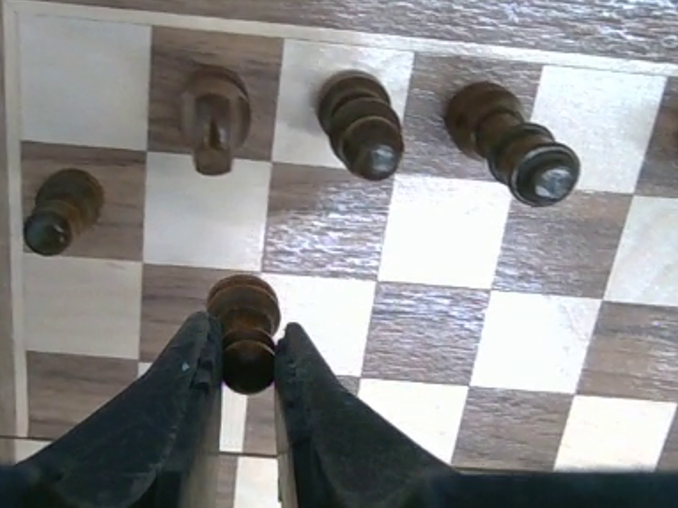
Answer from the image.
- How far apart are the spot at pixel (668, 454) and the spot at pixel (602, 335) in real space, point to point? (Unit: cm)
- Close to 4.8 centimetres.
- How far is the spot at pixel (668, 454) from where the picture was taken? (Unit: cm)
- The camera is 23.6 centimetres from the spot at pixel (668, 454).
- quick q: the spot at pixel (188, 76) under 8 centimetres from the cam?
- nope
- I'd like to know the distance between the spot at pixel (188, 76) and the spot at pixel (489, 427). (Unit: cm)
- Roughly 13.0 centimetres.
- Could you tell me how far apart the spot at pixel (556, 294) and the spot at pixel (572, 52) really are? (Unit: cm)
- roughly 6.4 centimetres
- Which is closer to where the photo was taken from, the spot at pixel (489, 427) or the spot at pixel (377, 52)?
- The spot at pixel (377, 52) is the nearer one.
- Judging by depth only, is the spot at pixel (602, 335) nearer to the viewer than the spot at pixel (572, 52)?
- nope
